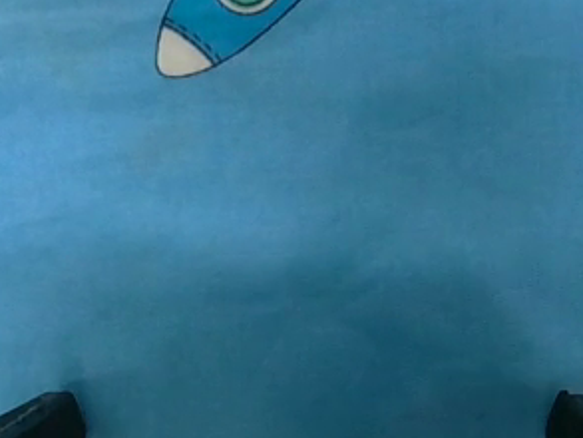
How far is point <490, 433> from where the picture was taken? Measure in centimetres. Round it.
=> The camera is 14 centimetres from point <490, 433>.
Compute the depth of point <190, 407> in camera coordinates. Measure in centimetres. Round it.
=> Approximately 14 centimetres.
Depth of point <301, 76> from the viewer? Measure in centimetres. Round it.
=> Approximately 14 centimetres.
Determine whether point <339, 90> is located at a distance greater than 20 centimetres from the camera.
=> No
